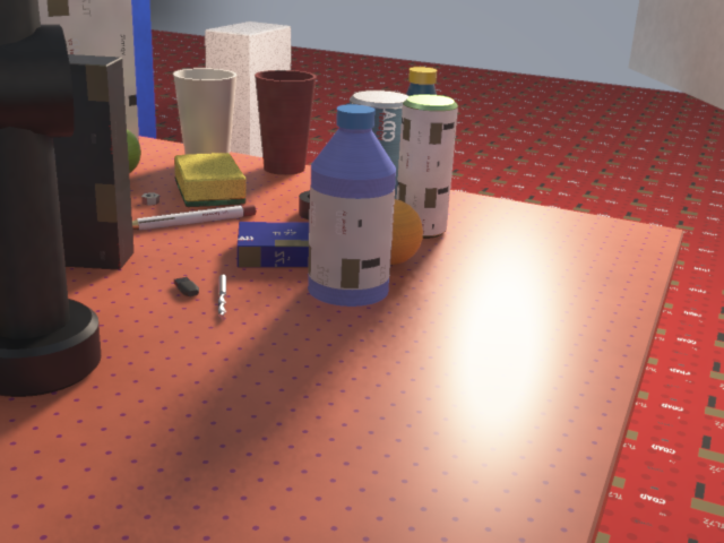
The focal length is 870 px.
camera-to-marker @ (194, 217) distance	34.3 in
the sponge @ (209, 180) compared to the spot at (13, 502), nearer	the spot at (13, 502)
dist the sponge @ (209, 180) to the spot at (342, 290)	10.9 in
the can @ (427, 158) observed depth	32.7 in
the spot at (342, 290) camera depth	27.9 in
